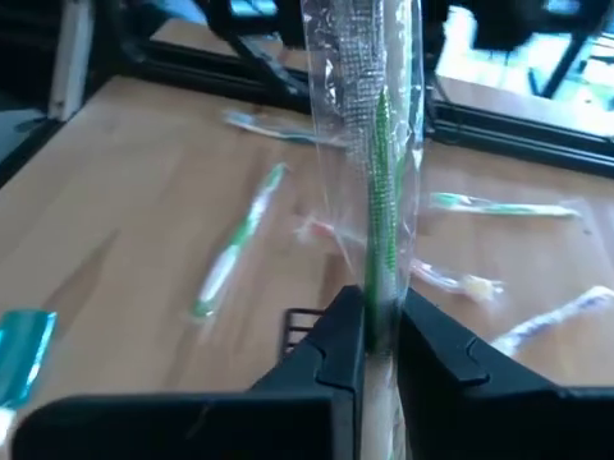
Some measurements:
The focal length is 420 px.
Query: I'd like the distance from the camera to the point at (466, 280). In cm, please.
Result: 39.4 cm
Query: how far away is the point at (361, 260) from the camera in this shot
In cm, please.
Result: 9.4 cm
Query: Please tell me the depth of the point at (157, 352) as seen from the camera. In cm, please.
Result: 32.5 cm
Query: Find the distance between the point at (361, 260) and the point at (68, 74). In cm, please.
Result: 52.1 cm
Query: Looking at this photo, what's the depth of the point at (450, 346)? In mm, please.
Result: 69 mm
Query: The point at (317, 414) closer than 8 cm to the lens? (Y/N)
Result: Y
